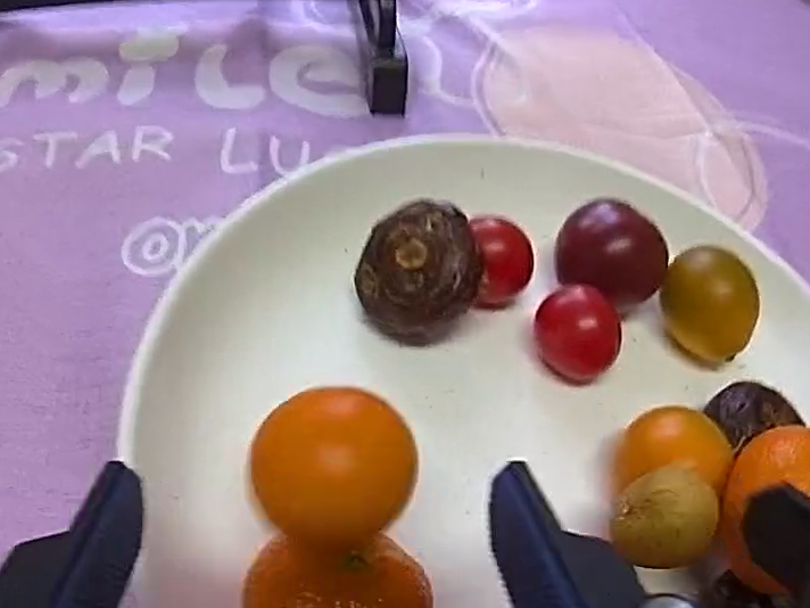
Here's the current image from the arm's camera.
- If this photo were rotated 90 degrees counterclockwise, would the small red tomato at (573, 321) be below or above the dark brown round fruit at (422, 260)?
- Above.
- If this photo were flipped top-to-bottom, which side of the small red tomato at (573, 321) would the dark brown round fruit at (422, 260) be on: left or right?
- Left.
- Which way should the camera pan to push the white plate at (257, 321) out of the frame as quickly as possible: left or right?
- Right.
